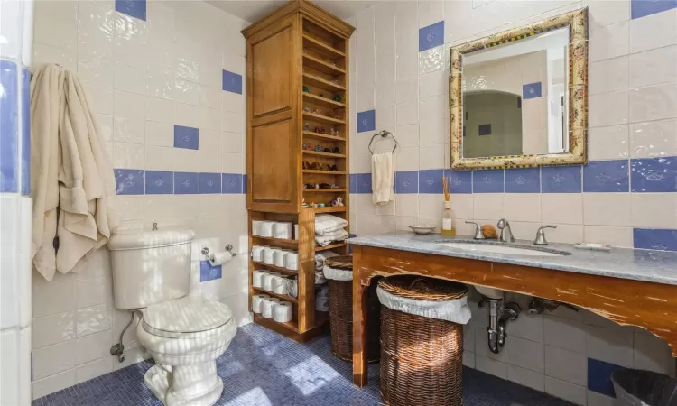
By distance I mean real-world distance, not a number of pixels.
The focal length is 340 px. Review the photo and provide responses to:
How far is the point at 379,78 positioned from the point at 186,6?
130 centimetres

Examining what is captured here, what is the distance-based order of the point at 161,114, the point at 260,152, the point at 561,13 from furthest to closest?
the point at 260,152, the point at 161,114, the point at 561,13

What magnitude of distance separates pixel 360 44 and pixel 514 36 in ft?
3.43

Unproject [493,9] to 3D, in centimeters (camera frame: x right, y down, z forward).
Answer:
(81, -101, 175)

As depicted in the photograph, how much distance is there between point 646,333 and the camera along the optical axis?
138 centimetres

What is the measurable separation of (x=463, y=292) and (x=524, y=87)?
1.06 meters

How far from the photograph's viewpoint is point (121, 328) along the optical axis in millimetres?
1878

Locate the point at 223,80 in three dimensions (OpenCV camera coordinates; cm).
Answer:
(-80, -85, 233)

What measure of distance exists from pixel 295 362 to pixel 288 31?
203cm

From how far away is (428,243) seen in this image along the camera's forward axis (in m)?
1.56

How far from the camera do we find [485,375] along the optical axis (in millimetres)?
1789

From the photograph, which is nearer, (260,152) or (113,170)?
(113,170)

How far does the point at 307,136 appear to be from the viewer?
234 cm

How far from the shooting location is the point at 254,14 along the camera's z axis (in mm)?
2348

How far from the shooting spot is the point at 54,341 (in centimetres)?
166

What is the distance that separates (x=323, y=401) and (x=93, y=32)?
2.20 metres

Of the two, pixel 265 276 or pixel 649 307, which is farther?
pixel 265 276

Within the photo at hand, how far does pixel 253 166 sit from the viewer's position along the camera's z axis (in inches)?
95.7

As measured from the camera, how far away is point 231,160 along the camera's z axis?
238cm

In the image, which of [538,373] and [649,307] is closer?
[649,307]

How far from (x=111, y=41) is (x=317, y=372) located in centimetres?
212

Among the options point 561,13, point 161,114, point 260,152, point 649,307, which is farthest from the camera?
point 260,152

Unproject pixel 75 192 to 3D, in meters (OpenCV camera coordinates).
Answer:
(-1.19, -0.05, 1.52)
